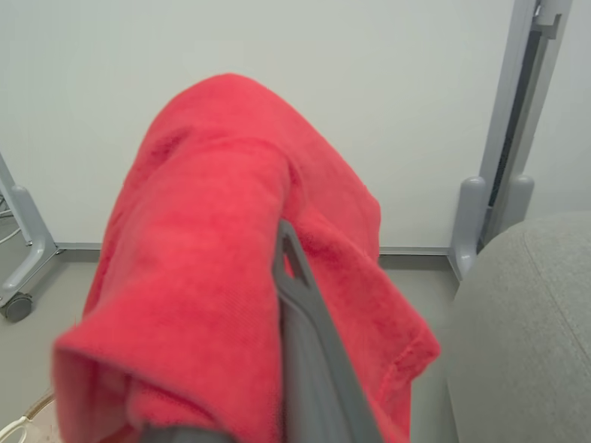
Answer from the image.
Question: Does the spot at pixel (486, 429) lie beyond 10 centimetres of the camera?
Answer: Yes

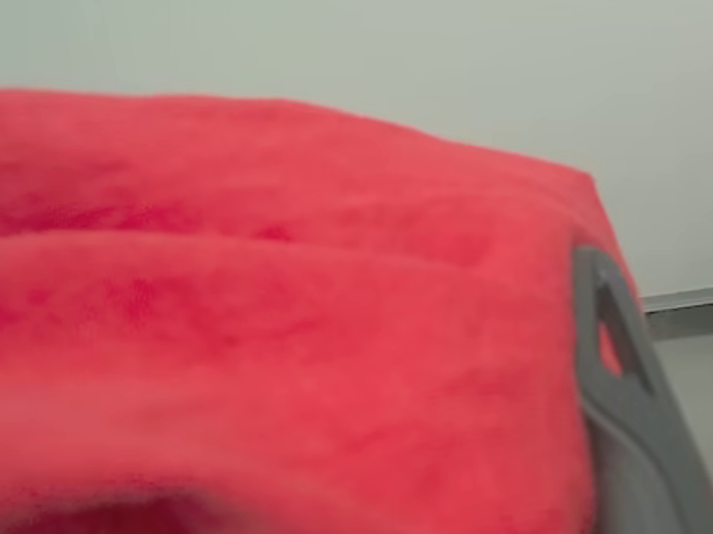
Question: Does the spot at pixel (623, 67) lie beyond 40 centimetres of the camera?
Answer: Yes

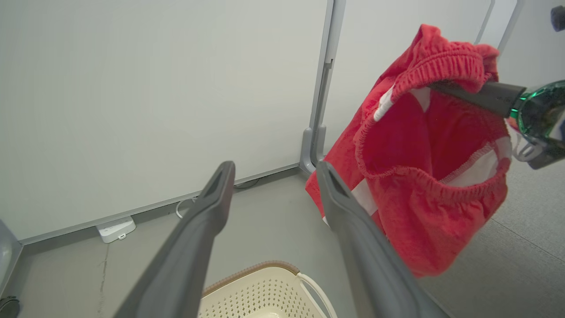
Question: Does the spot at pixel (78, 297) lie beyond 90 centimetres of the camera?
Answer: No

